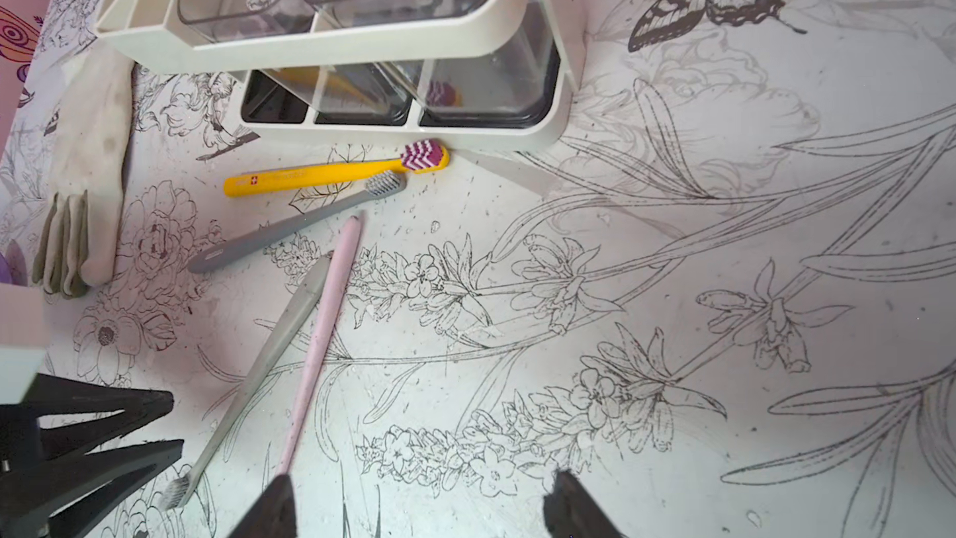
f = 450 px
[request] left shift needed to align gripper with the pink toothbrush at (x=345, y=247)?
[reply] yep
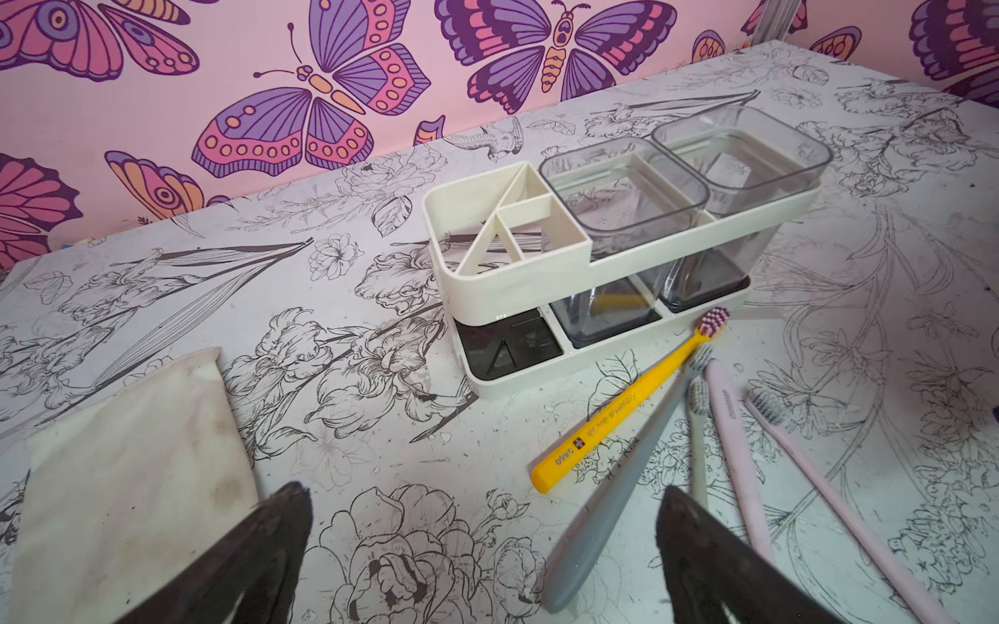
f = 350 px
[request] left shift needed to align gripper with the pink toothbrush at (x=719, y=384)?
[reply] nope
